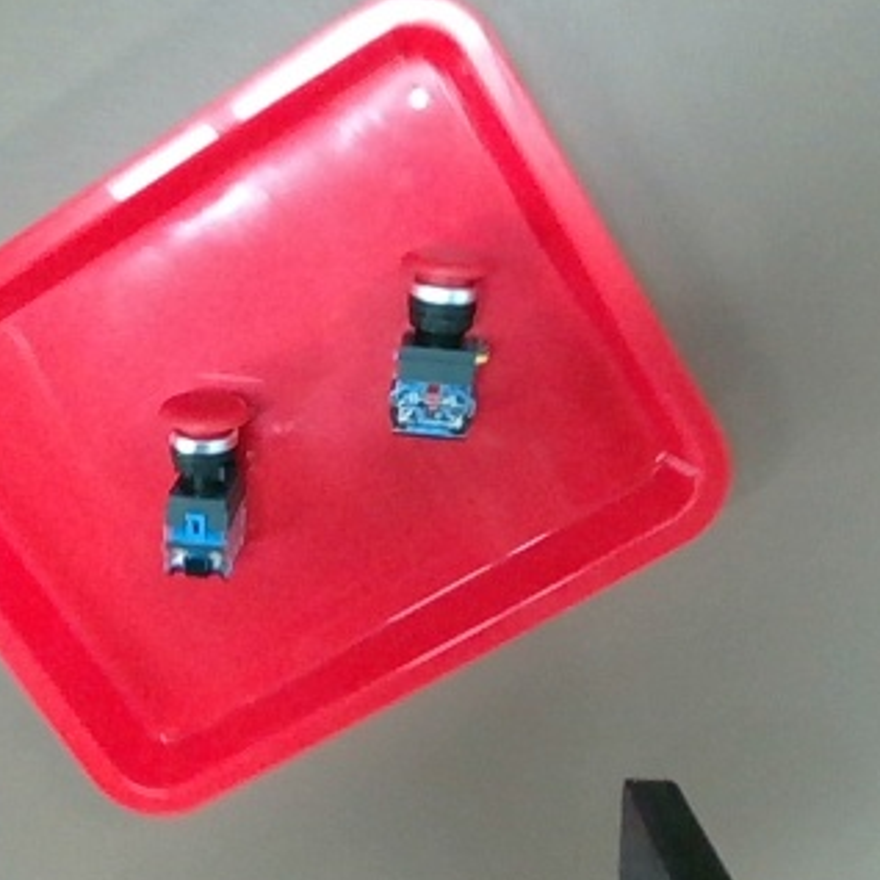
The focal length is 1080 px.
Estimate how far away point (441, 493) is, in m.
0.493
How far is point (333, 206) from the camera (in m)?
0.466
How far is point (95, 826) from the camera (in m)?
0.540
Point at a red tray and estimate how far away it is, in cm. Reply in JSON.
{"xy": [314, 635], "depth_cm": 51.1}
